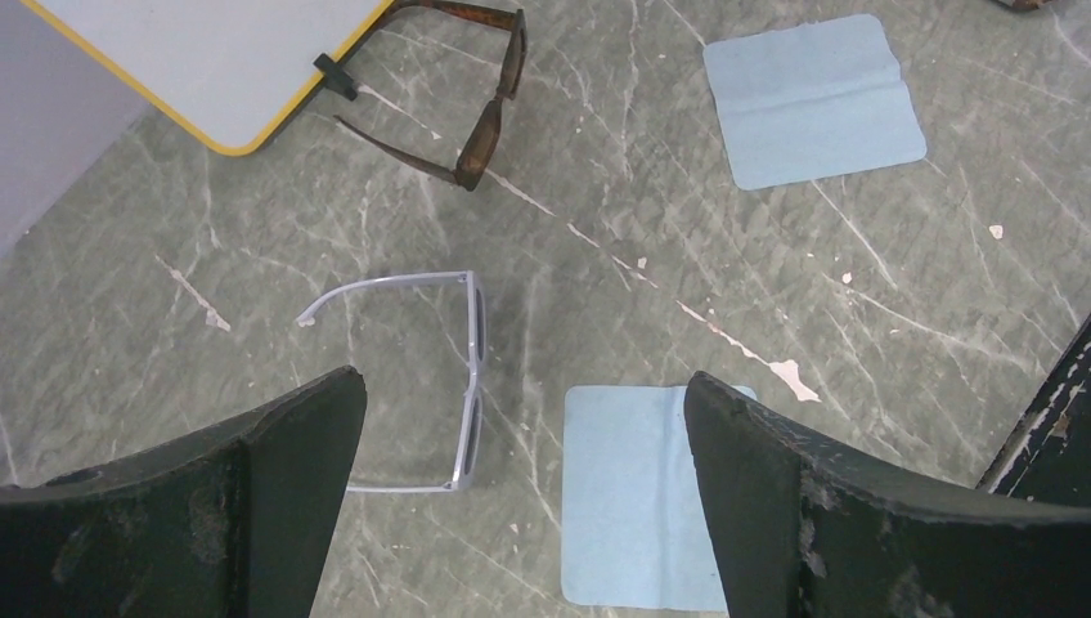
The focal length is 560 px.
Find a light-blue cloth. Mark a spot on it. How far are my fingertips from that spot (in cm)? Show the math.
Where the fingertips would meet: at (521, 377), depth: about 14.9 cm
Light-blue cloth: at (808, 86), depth: about 42.6 cm
Forward = object depth - fingertip depth = 42.6 - 14.9 = 27.7 cm
Right of the fingertips: about 21.1 cm
Down from the fingertips: about -19.2 cm
Straight-line distance = sqrt(forward^2 + right^2 + down^2) = sqrt(27.7^2 + 21.1^2 + (-19.2)^2) = 39.8 cm
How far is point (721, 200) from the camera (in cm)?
41.2
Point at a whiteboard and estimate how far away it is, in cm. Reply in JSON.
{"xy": [214, 57], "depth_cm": 41.7}
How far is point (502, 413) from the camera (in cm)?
39.3
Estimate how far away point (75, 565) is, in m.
0.058
